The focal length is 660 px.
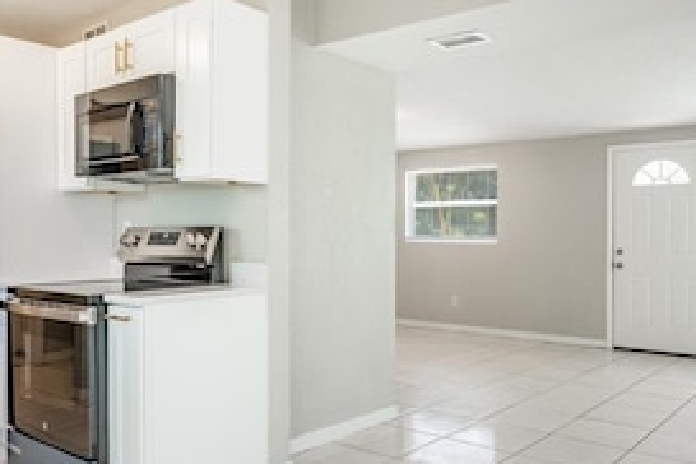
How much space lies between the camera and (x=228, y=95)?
2907 millimetres

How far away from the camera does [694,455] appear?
340 centimetres

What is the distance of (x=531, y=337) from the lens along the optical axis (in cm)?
732

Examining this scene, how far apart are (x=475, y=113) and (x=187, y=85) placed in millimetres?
3595

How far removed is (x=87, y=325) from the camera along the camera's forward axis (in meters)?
2.78

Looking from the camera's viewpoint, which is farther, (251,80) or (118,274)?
(118,274)

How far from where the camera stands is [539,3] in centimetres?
276

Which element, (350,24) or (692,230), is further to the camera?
(692,230)

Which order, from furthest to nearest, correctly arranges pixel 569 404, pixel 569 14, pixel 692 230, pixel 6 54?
pixel 692 230
pixel 569 404
pixel 6 54
pixel 569 14

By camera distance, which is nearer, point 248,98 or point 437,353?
point 248,98

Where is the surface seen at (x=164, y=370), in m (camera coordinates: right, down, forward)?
(-0.72, 0.55, 2.64)

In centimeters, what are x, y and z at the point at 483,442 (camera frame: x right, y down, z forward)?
(78, 120, 368)

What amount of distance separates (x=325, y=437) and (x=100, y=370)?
1386 millimetres

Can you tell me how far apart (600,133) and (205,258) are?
518 centimetres

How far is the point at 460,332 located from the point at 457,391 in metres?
2.94

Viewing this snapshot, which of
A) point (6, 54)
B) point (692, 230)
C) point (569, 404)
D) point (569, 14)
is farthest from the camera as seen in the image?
point (692, 230)

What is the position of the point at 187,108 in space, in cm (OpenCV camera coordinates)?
(-69, -54, 293)

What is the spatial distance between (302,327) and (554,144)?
187 inches

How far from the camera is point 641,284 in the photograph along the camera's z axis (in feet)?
21.5

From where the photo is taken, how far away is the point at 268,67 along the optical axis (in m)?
3.08

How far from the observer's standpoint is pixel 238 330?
2.93 metres

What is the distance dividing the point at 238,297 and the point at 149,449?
714 mm

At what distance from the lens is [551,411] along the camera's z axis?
4.31 metres
